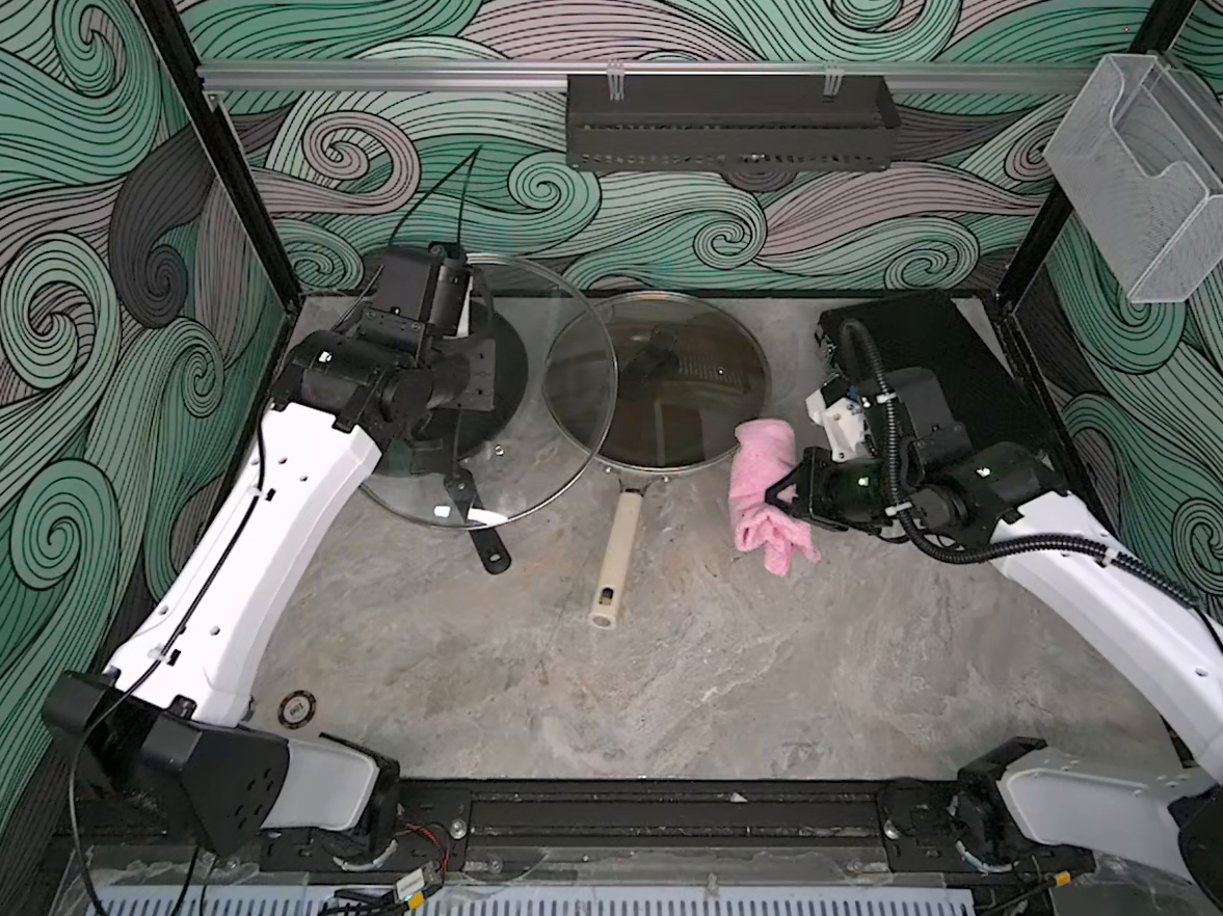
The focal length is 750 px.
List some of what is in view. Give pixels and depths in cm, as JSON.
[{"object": "red poker chip", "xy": [296, 708], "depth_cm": 82.6}, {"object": "black base rail", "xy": [904, 824], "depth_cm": 74.1}]
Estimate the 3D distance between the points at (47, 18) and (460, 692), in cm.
81.8
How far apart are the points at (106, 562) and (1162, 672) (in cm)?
97.1
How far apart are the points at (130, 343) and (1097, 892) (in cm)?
116.0
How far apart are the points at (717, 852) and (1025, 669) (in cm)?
40.1
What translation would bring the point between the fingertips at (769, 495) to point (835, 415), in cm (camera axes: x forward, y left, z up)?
-4.7, -5.6, 8.8
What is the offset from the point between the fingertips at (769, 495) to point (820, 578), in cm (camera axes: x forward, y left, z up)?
12.8, -8.8, -12.5
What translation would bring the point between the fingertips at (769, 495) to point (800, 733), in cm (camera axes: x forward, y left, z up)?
1.8, -3.7, -25.9
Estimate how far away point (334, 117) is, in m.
1.039
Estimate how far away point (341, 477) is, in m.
0.474
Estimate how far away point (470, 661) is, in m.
0.862
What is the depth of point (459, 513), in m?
0.877
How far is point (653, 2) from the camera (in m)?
0.911
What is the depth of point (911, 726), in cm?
81.6
